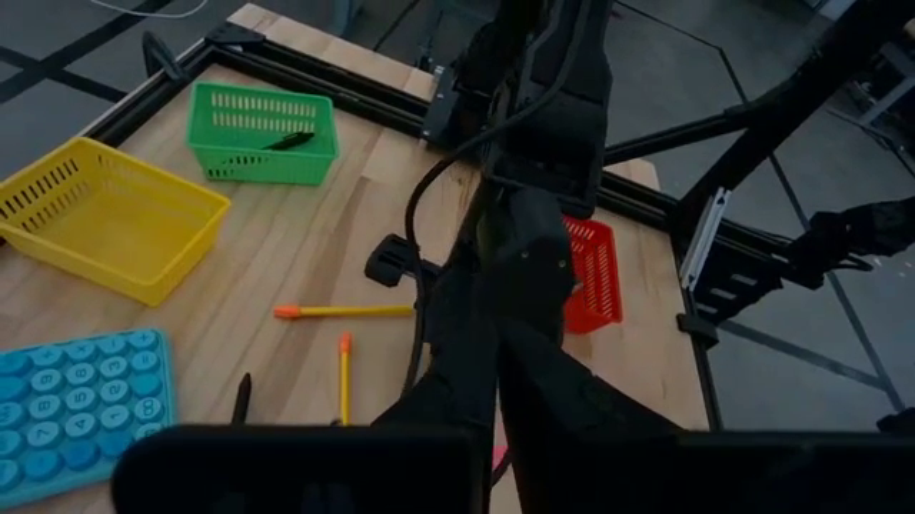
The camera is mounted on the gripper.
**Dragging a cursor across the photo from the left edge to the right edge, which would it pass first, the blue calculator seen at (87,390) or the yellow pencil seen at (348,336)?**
The blue calculator.

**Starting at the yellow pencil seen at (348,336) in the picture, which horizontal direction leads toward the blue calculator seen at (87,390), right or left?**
Left.

